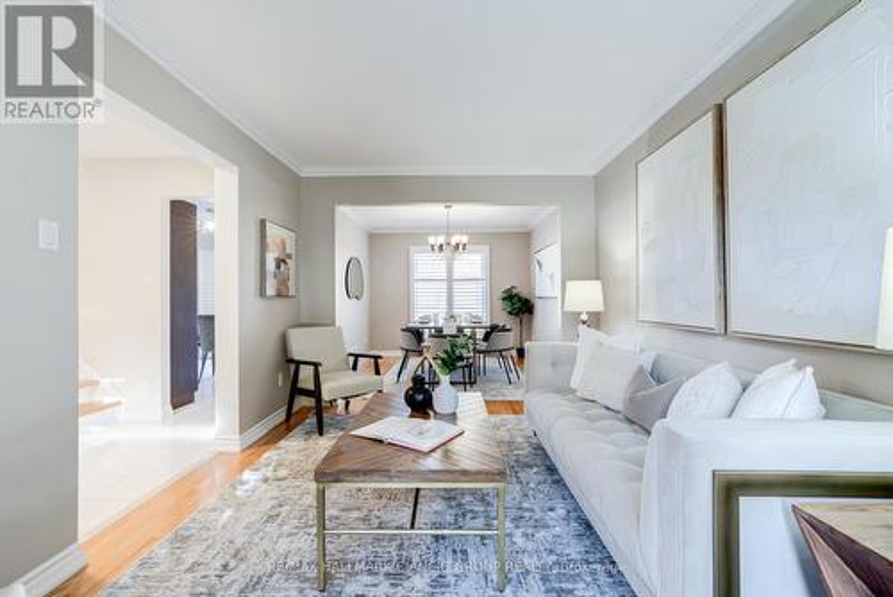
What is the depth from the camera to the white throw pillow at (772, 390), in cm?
146.3
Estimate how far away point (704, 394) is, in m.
1.798
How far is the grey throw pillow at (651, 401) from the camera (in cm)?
220.0
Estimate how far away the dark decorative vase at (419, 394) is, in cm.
253.5
